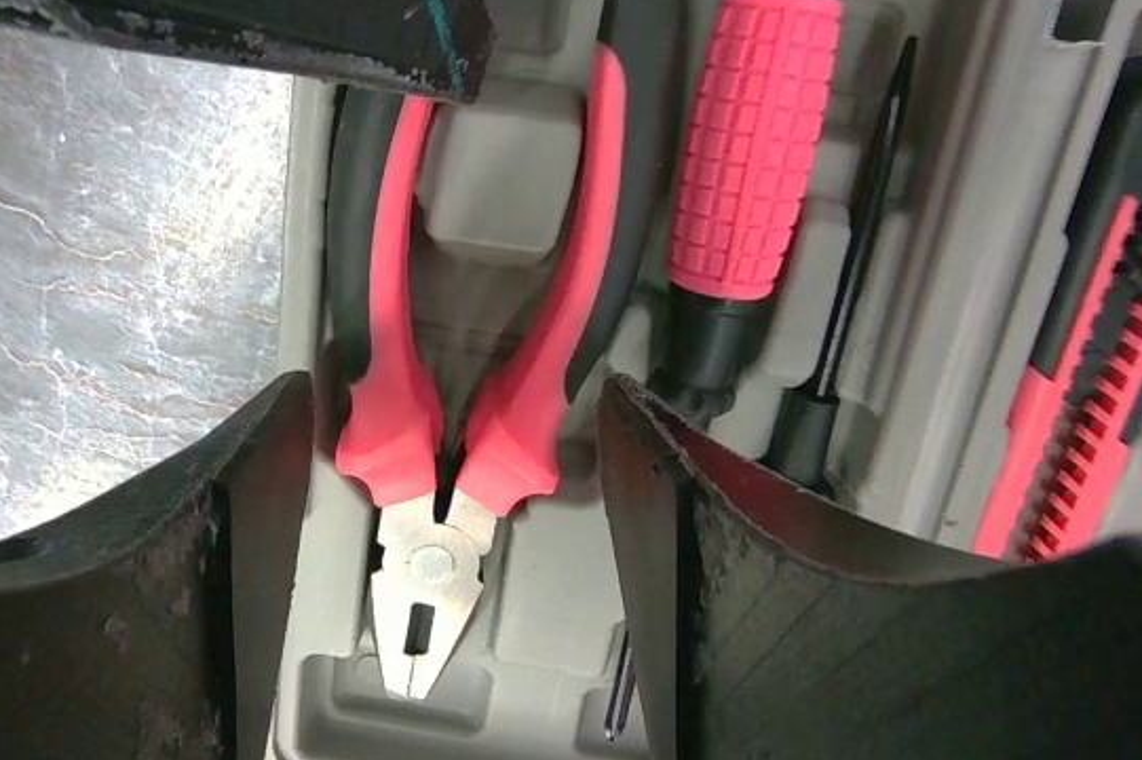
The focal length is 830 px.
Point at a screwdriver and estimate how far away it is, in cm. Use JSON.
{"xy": [756, 119], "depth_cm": 13.7}
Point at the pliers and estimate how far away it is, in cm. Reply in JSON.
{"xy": [429, 583], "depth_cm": 17.2}
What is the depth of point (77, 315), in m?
0.188
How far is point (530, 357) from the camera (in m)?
0.150
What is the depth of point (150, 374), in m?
0.190
